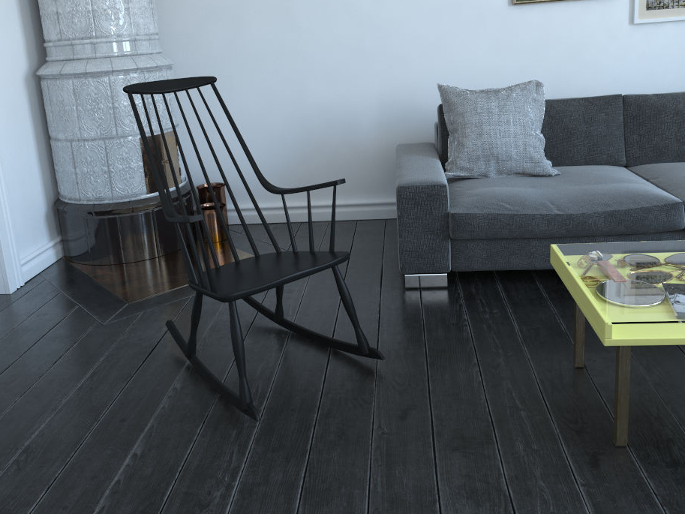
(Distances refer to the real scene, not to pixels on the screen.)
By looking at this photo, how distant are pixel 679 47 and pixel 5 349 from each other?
12.1 feet

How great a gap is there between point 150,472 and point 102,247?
6.26ft

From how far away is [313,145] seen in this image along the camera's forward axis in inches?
156

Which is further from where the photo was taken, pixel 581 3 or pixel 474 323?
pixel 581 3

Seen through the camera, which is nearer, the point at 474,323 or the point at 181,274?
the point at 474,323

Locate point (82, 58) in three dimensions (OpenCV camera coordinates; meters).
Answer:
(-1.33, -1.01, 3.25)

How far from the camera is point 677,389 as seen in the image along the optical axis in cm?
212

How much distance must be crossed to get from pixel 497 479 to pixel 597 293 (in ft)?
31.8

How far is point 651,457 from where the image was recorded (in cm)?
182

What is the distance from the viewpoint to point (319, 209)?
4073 millimetres

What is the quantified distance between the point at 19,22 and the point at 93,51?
1.50ft

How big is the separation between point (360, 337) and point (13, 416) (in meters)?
1.16

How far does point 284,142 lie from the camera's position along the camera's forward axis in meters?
3.96

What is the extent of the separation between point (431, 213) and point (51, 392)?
1.62m

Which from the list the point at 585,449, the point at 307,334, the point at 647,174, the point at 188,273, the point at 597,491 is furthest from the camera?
the point at 647,174

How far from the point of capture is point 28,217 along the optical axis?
3.43m

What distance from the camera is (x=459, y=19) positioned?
3639mm

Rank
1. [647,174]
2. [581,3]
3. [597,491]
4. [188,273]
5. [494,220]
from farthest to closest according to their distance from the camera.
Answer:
[581,3] → [647,174] → [494,220] → [188,273] → [597,491]

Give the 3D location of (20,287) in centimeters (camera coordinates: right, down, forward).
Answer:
(-162, 15, 332)

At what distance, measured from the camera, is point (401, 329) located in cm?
261

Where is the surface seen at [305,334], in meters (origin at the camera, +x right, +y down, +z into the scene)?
(-0.14, 0.29, 2.58)

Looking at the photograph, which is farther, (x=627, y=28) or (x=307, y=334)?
(x=627, y=28)

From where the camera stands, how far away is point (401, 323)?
2.66 metres
